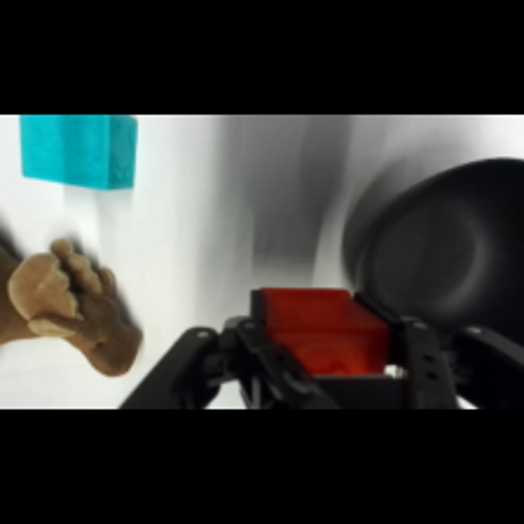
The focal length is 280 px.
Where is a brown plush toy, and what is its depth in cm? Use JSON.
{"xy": [59, 293], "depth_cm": 22.2}
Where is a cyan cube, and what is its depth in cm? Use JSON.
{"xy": [94, 150], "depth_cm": 19.8}
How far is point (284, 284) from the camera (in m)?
0.279
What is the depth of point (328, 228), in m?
0.265
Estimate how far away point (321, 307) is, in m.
0.139
